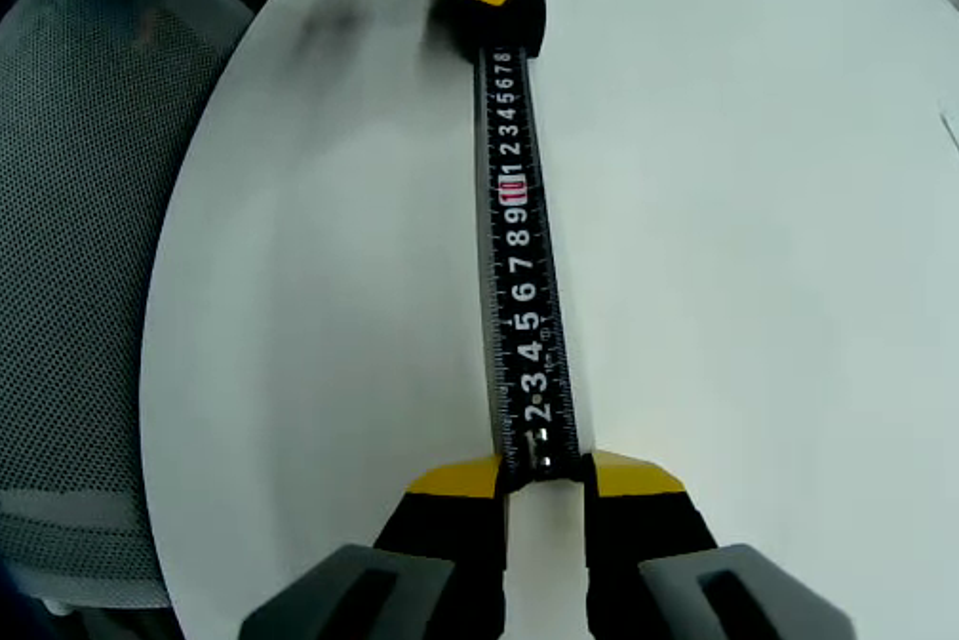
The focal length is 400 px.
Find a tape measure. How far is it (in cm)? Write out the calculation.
Pixel: (528, 355)
Edge pixels: (484, 270), (552, 261)
Span in the image = √((552 − 484)² + (270 − 261)²) = 69 px
Actual span ≈ 2.3 cm
Distance = focal length × actual span ÷ span in the image = 400 × 2.3 ÷ 69 = 13.3 cm
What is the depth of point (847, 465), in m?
0.116
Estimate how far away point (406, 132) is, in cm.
17.4
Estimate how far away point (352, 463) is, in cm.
12.4
